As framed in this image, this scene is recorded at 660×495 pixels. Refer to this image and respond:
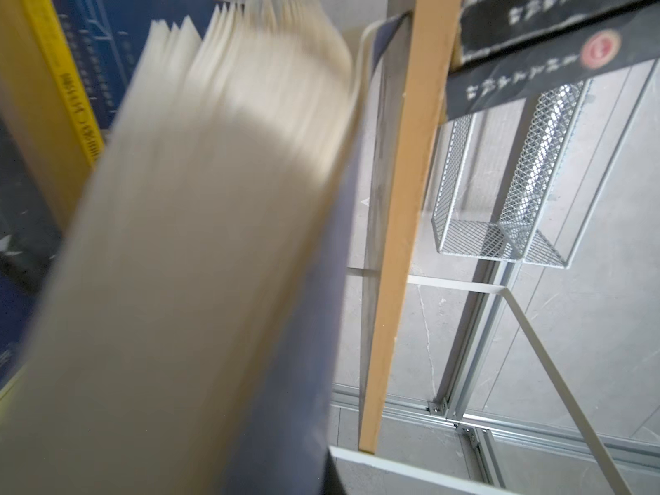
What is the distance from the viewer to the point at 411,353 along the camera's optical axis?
0.617m

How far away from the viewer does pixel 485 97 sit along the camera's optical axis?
0.093 m

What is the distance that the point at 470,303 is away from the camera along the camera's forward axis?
543 mm

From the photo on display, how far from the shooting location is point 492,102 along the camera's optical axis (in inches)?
3.69

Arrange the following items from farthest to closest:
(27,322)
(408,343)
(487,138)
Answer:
(408,343)
(487,138)
(27,322)

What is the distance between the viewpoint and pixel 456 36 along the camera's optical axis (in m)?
0.086

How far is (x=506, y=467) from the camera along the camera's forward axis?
1.931 feet

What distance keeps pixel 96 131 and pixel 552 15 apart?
18.3cm

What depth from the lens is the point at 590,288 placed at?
503mm

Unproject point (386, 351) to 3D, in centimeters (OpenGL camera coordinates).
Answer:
(2.7, -4.9, -14.5)

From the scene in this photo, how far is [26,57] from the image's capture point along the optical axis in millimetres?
105

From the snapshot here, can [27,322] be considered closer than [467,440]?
Yes

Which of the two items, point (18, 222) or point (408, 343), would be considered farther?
point (408, 343)

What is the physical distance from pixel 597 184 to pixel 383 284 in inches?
18.11

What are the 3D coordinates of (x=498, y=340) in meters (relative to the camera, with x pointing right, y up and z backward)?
(0.308, -0.163, -0.572)

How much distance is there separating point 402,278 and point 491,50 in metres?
0.075

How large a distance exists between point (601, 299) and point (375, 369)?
0.532 meters

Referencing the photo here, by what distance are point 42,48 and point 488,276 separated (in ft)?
1.866

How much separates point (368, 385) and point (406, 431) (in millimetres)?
578

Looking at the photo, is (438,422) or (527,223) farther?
(438,422)

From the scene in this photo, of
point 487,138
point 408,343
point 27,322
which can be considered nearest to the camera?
point 27,322

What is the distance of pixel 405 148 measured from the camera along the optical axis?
96mm

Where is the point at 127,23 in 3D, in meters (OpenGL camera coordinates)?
(-0.099, 0.103, -0.122)
